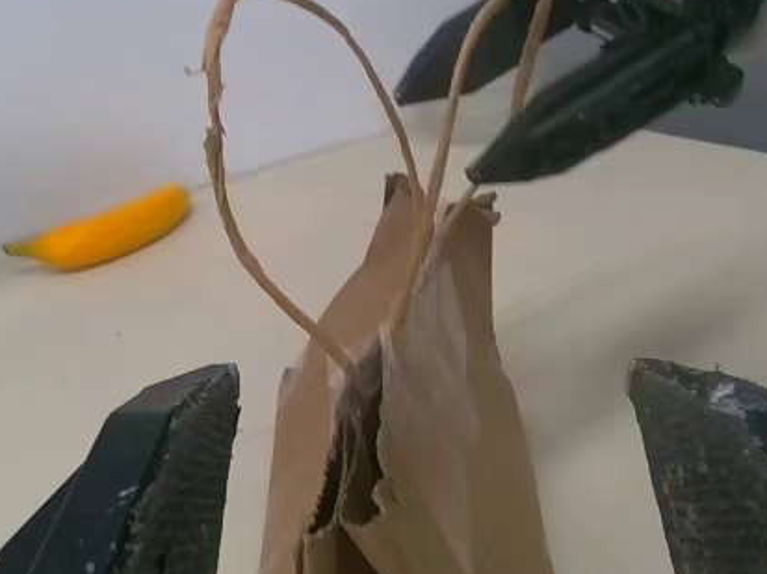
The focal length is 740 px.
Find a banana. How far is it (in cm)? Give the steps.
Location: (114, 233)
Opposite edges: (40, 259), (188, 205)
Apparent span = √((188 - 40)² + (259 - 205)²) = 158 px
True span ≈ 13.3 cm
Distance from the camera = focal length × true span / apparent span = 740 × 13.3 / 158 = 62.3 cm
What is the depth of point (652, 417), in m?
0.095
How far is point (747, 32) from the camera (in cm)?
21.9
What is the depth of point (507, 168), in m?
0.204
